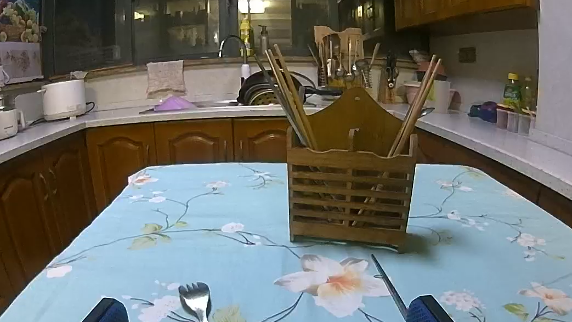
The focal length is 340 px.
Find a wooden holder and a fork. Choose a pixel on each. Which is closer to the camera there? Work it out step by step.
Wooden holder: at (346, 195), depth ≈ 37.6 cm
Fork: at (193, 296), depth ≈ 30.5 cm
Depths: 30.5 < 37.6
Closer to the camera: fork
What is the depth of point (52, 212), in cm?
116.3
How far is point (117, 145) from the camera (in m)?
1.449
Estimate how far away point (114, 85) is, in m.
1.871
